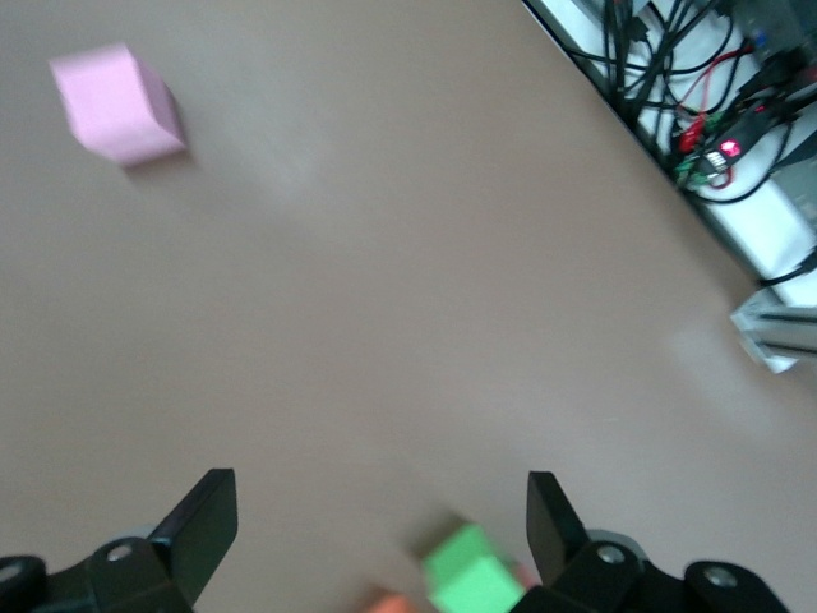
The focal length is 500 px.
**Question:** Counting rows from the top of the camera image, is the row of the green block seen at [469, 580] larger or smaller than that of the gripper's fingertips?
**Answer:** larger

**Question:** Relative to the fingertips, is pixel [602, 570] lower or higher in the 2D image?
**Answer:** lower

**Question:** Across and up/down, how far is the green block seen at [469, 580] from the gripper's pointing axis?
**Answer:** 5.9 centimetres to the right, then 19.5 centimetres down

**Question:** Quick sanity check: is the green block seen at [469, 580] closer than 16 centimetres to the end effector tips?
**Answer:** no

